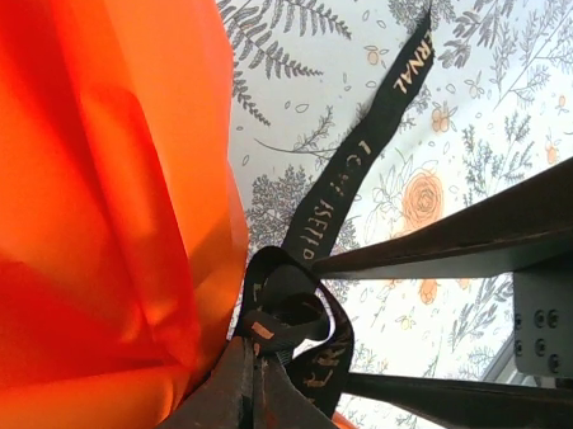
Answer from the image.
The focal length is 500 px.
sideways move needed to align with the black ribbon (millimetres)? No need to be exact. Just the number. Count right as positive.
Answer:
10
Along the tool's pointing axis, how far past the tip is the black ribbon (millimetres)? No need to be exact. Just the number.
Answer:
22
